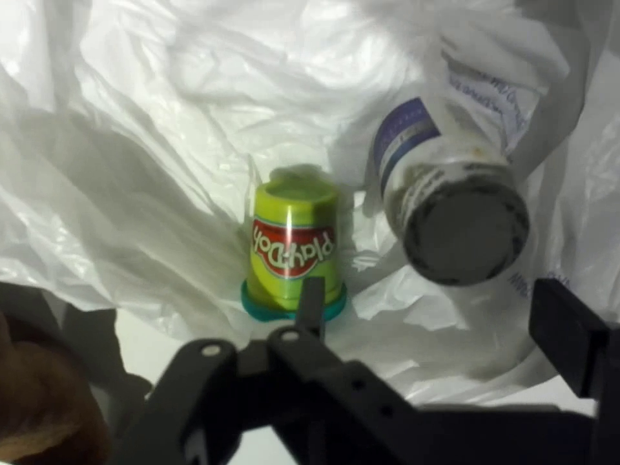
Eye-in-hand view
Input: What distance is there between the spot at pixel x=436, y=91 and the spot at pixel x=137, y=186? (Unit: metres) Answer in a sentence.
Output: The actual distance between the spot at pixel x=436, y=91 and the spot at pixel x=137, y=186 is close to 0.140m.
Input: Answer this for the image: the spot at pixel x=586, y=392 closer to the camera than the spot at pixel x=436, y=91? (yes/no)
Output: yes
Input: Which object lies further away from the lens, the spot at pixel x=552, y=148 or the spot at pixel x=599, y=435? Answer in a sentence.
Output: Of the spot at pixel x=552, y=148 and the spot at pixel x=599, y=435, the camera is farther from the spot at pixel x=552, y=148.
